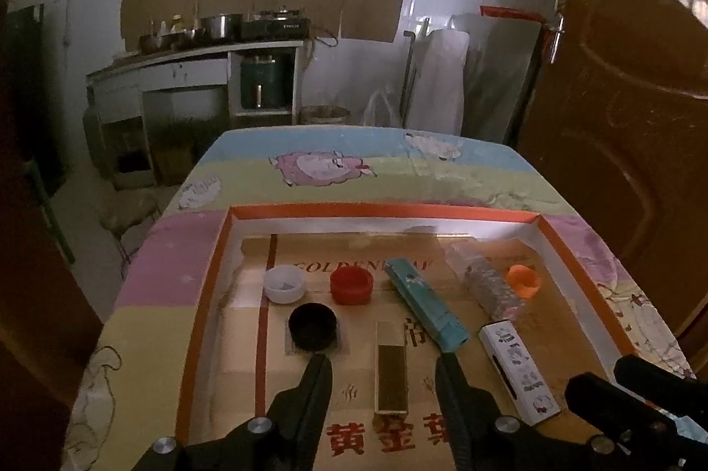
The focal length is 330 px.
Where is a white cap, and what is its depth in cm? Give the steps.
Location: (284, 284)
Edge pixels: (263, 284), (305, 284)
Apparent span = 305 - 263 = 42 px
Real span ~ 2.9 cm
Depth = focal length * real span / apparent span = 330 * 2.9 / 42 = 22.8 cm
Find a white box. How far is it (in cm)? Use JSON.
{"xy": [536, 404], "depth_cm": 17.7}
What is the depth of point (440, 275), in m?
0.264
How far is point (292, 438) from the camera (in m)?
0.073
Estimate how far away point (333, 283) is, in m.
0.223
